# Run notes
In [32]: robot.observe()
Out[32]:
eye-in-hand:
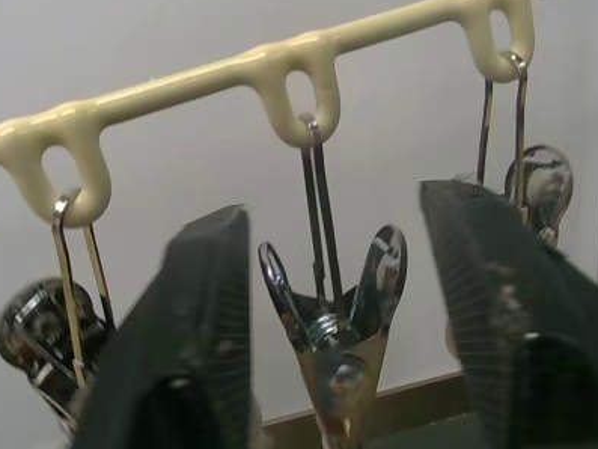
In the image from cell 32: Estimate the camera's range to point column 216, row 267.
~86 mm.
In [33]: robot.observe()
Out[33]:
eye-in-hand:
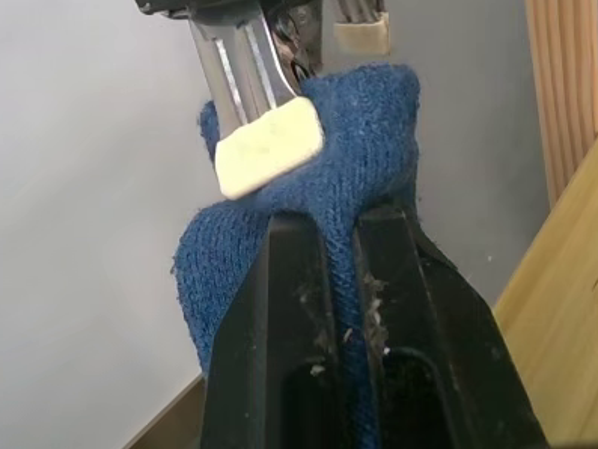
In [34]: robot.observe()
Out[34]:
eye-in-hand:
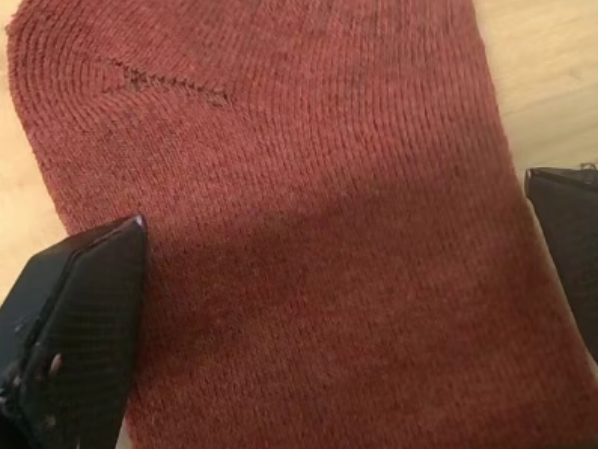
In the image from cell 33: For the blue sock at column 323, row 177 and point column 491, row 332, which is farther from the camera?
The blue sock at column 323, row 177.
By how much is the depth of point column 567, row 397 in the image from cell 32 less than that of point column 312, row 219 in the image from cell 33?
23 mm.
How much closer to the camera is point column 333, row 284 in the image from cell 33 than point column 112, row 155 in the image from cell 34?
24 mm.
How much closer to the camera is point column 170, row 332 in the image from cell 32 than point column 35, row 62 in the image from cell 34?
35 mm.
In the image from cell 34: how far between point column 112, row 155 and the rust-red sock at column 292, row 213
~34 mm.
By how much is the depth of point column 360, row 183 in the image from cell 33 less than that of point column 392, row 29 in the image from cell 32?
34 mm.
